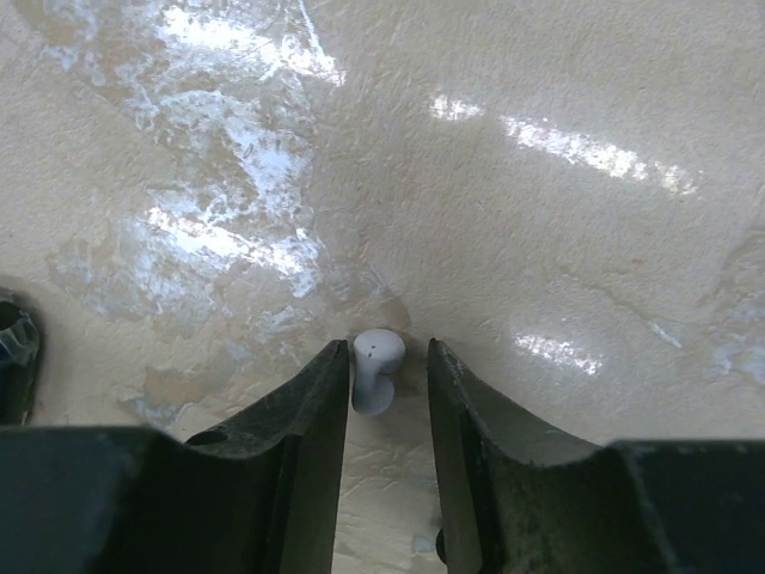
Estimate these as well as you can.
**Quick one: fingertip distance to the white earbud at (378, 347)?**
0.4 centimeters

